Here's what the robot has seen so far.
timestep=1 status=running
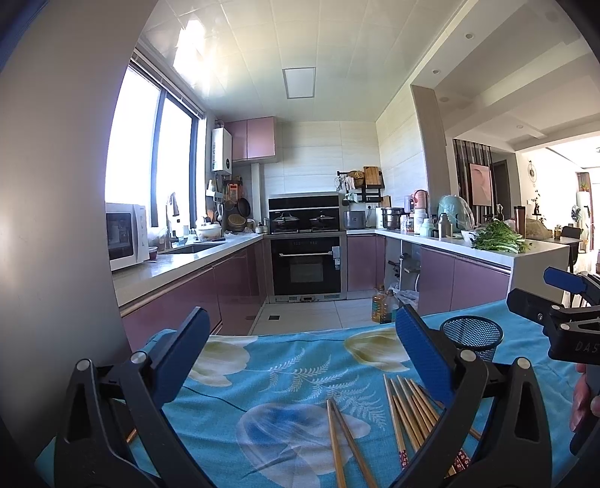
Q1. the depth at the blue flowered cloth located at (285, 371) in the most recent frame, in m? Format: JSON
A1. {"result_m": 0.31}

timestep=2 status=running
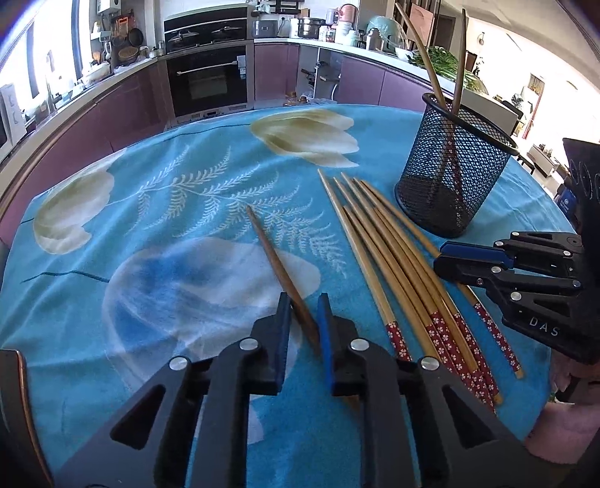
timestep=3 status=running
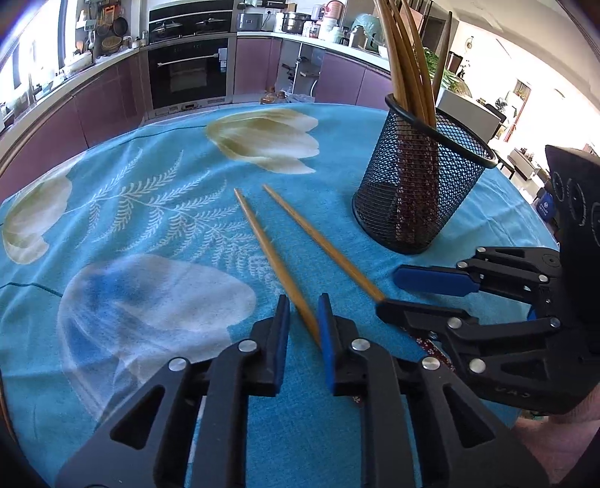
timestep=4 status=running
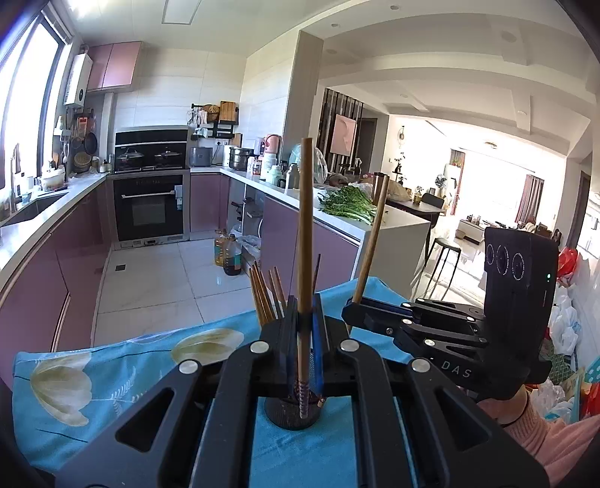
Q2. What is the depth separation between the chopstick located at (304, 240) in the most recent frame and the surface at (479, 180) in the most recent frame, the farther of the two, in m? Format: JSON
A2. {"result_m": 3.93}

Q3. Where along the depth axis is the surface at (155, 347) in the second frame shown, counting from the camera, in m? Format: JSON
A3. {"result_m": 0.10}

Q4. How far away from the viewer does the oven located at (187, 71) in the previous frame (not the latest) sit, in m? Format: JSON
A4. {"result_m": 1.48}

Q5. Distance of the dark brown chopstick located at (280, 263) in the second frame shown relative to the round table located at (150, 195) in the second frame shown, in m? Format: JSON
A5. {"result_m": 0.13}

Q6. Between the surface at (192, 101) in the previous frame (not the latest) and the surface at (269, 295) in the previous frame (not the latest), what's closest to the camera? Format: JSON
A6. {"result": "surface at (269, 295) in the previous frame (not the latest)"}

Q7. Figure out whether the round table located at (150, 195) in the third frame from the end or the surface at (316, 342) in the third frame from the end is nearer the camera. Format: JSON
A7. {"result": "surface at (316, 342) in the third frame from the end"}

